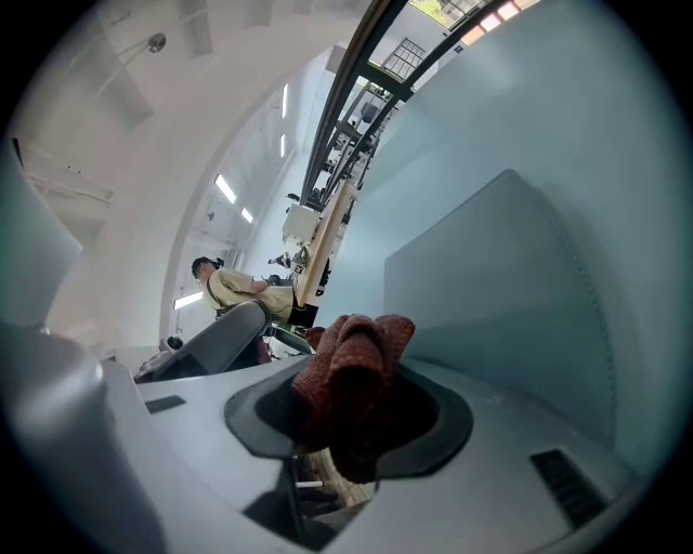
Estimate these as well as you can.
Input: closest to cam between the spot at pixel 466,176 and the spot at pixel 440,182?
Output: The spot at pixel 466,176
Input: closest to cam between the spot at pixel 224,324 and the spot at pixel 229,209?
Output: The spot at pixel 224,324
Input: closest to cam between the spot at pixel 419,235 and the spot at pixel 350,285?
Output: The spot at pixel 419,235
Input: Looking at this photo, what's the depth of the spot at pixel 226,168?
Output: 2993 mm
